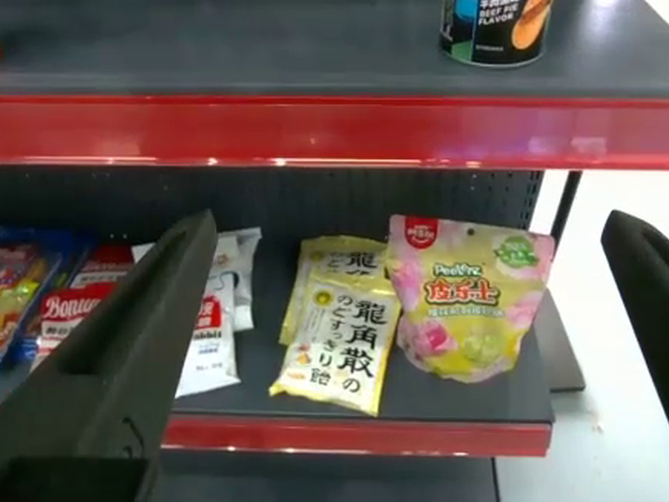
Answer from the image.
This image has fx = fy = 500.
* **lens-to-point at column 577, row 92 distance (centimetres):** 27
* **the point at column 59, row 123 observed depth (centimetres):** 30
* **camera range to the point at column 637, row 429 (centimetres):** 108
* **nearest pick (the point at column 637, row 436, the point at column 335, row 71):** point at column 335, row 71
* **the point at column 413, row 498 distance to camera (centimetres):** 90
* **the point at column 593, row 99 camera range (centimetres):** 27
